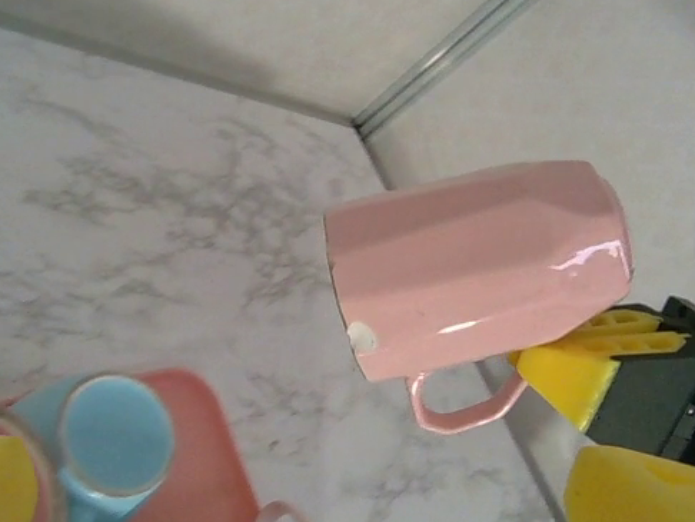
Question: In image coordinates where y increases downward, which object has the smaller y value: the pink faceted mug seen at (484, 263) or the blue mug seen at (102, 426)? Answer in JSON.
Answer: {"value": "the pink faceted mug"}

Question: To push the blue mug seen at (102, 426) aside, should the gripper travel along the right or left part of the frame? Answer in JSON.
Answer: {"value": "left"}

Question: Is the gripper's right side, from the camera's view, the side facing the blue mug seen at (102, 426)? Answer in JSON.
Answer: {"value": "no"}

Question: If a pan meant to centre the pink faceted mug seen at (484, 263) went the right way but far too far, which edge of the view would the pink faceted mug seen at (484, 263) drift toward, right or left? Answer in JSON.
Answer: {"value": "left"}

